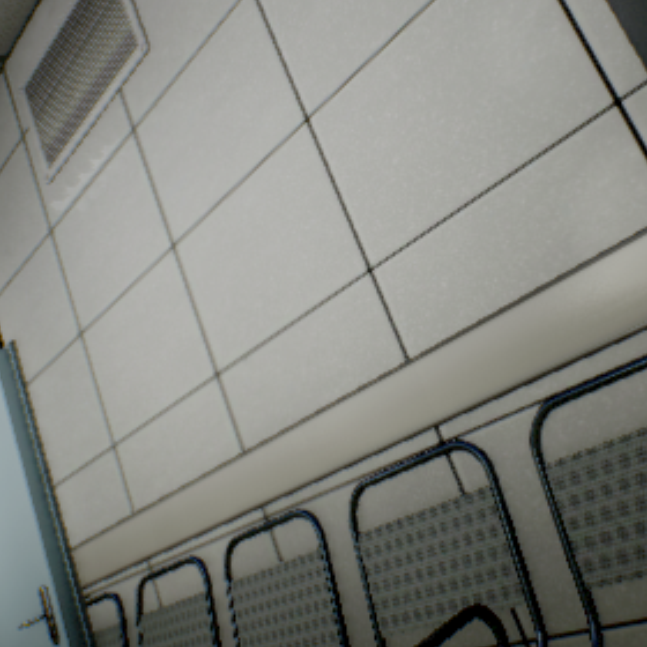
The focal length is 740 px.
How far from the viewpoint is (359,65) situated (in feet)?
6.32

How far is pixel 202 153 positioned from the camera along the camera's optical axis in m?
2.49

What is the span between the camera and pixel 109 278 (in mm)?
3047

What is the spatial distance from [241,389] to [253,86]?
975mm

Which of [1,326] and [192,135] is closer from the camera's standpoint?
[192,135]

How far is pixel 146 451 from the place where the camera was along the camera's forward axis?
300cm

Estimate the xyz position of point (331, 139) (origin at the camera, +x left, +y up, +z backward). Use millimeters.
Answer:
(-29, 524, -2044)

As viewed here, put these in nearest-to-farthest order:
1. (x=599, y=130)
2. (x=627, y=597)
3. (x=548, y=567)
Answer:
(x=599, y=130)
(x=627, y=597)
(x=548, y=567)

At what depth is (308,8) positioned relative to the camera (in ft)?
6.67

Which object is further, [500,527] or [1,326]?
[1,326]

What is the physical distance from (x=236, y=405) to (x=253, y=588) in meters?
0.56

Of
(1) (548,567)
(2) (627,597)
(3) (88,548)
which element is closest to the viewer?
(2) (627,597)

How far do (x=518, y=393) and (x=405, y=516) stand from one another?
46cm

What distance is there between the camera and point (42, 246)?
11.3 ft

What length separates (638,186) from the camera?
1426 mm

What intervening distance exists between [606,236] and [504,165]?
0.98 ft

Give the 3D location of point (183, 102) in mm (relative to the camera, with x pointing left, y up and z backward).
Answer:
(471, 769, -2533)

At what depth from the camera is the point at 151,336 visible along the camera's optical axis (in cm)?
288

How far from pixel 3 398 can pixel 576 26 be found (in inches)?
111

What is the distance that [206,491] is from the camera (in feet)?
8.70

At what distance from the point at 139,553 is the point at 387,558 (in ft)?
4.45

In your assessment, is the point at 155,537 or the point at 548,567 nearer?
the point at 548,567

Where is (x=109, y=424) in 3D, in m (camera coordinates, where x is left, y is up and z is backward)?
(0.84, -0.38, -3.19)
